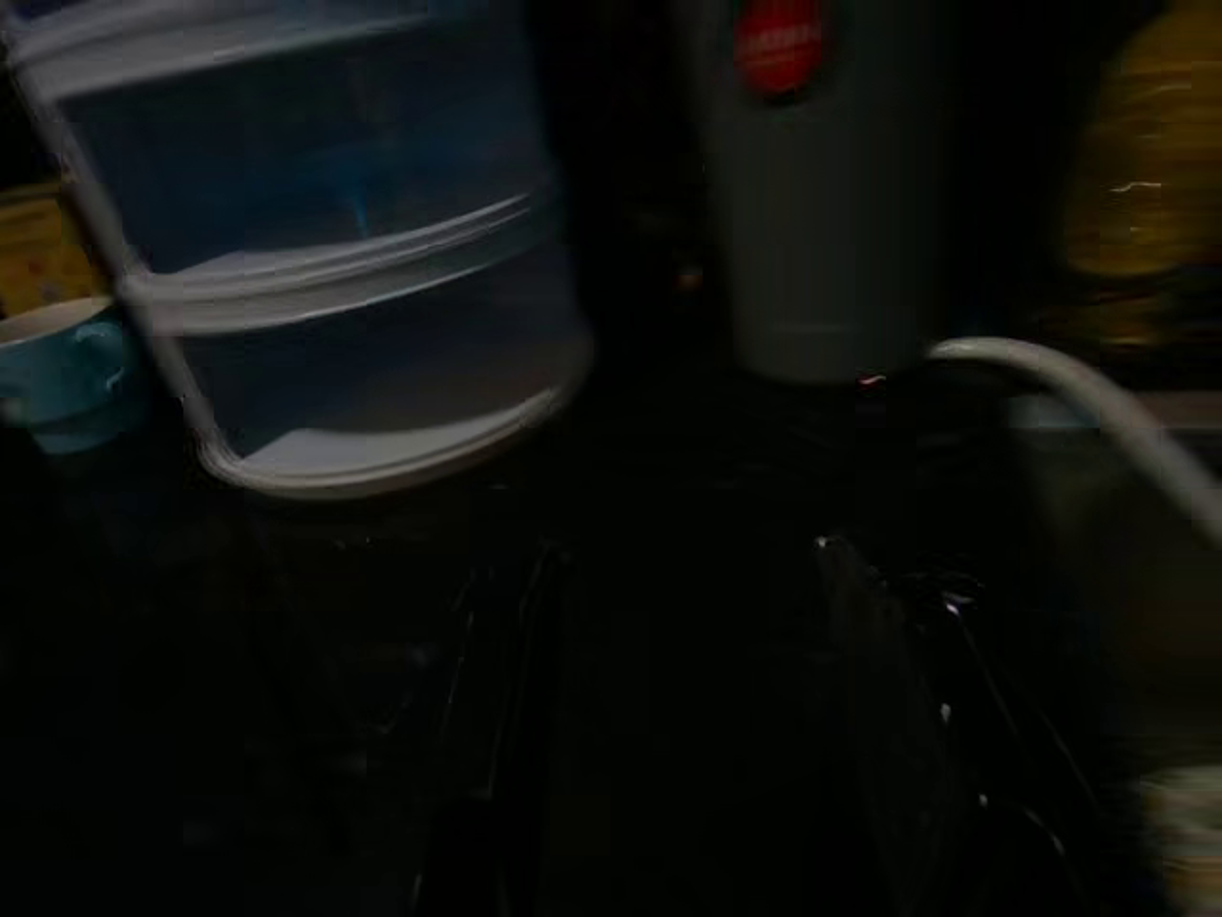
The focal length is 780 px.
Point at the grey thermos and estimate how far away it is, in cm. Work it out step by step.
Position in the image: (821, 193)
Edges: (709, 191), (946, 191)
Size in the image = 946 − 709 = 237 px
Actual size ≈ 10.9 cm
Distance from the camera = focal length × actual size / size in the image = 780 × 10.9 / 237 = 35.9 cm
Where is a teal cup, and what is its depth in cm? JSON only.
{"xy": [67, 373], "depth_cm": 47.1}
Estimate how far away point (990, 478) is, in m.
0.312
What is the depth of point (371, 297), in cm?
33.3
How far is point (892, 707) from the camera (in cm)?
8.0
